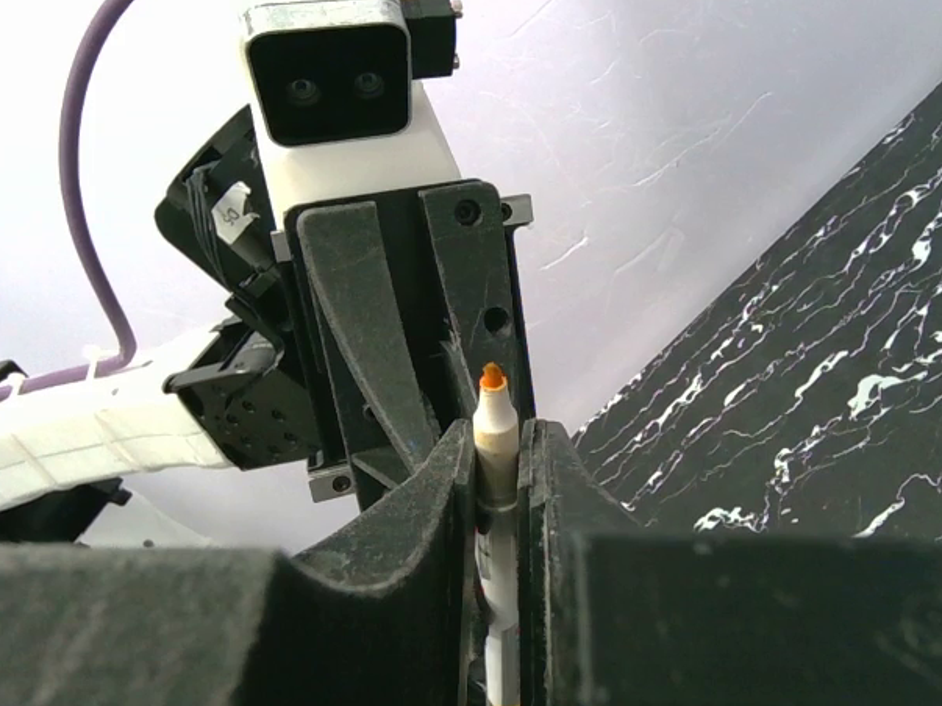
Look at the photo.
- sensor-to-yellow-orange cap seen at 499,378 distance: 12 centimeters
